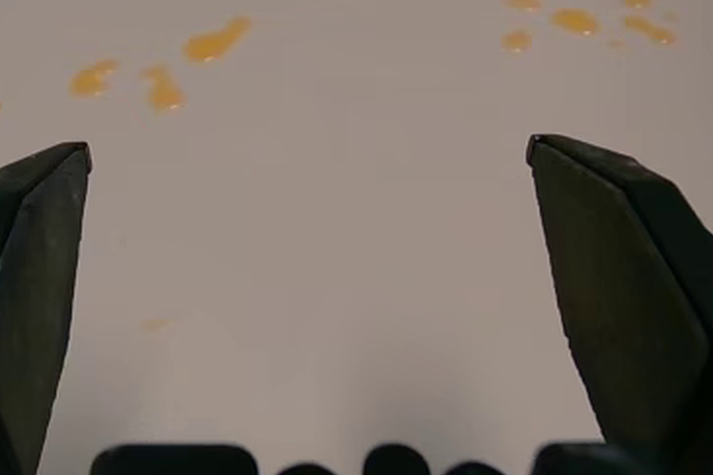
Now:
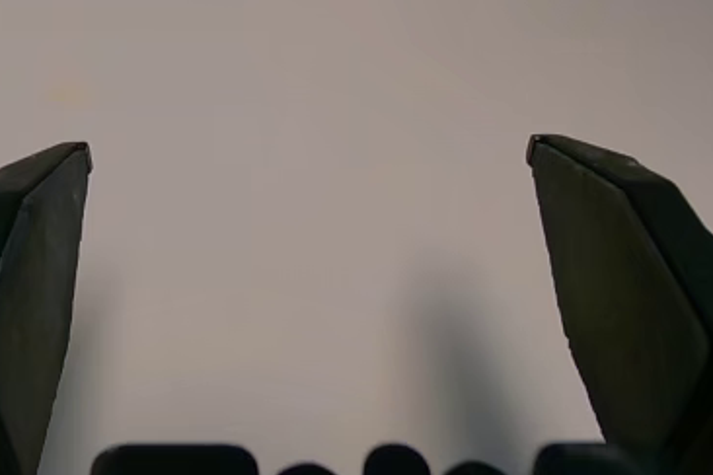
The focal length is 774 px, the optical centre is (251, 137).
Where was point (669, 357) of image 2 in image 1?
on the gripper
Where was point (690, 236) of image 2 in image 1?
on the gripper
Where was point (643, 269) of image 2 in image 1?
on the gripper
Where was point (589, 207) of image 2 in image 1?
on the gripper
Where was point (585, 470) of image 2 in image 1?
on the gripper
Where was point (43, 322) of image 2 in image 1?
on the gripper
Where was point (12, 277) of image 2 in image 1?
on the gripper
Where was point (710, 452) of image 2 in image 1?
on the gripper
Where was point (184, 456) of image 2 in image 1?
on the gripper
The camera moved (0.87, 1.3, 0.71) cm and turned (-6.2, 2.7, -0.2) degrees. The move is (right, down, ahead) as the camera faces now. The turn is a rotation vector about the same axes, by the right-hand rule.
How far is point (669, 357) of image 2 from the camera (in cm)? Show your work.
In image 1: it moves with the camera, so can't triangulate
Depth ≈ 8.6 cm
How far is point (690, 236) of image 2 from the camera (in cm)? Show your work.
In image 1: it moves with the camera, so can't triangulate
Depth ≈ 9.2 cm
